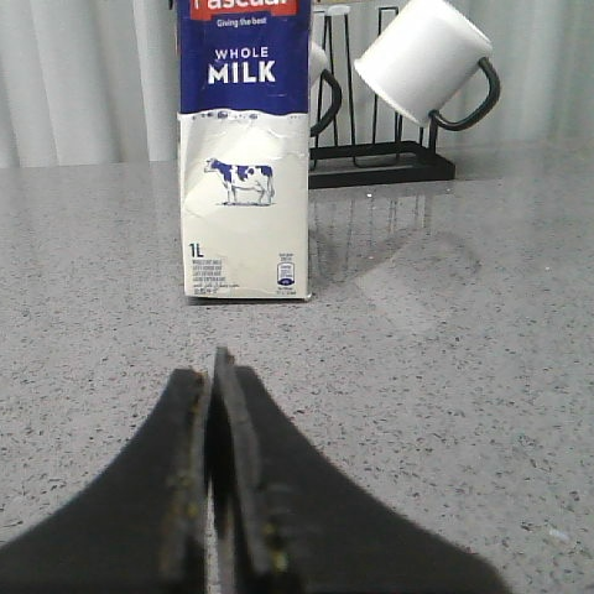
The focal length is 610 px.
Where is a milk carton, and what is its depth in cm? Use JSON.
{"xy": [245, 48], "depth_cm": 31.6}
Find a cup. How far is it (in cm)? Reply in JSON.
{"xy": [428, 50], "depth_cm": 52.1}
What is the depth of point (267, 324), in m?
0.343
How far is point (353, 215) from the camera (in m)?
0.516
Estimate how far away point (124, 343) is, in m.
0.336
